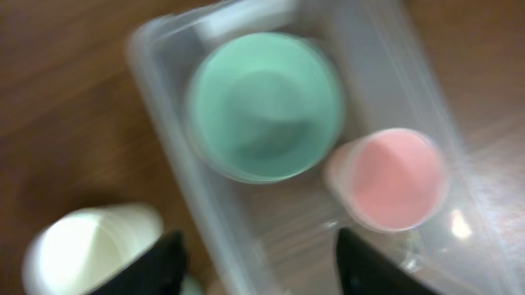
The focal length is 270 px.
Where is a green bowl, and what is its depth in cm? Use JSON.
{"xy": [265, 103], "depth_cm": 26.4}
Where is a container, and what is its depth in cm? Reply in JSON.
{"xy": [268, 224], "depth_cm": 28.7}
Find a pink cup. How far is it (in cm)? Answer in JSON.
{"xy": [385, 172], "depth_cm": 19.6}
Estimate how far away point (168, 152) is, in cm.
29.0
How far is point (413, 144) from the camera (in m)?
0.195
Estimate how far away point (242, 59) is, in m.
0.235
